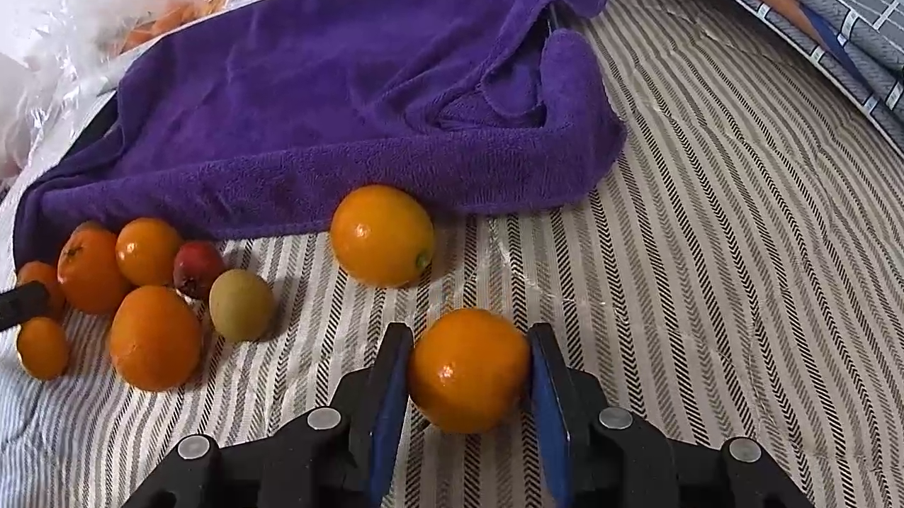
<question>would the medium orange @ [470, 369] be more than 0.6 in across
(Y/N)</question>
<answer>Y</answer>
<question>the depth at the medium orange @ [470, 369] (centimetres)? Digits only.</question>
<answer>9.7</answer>
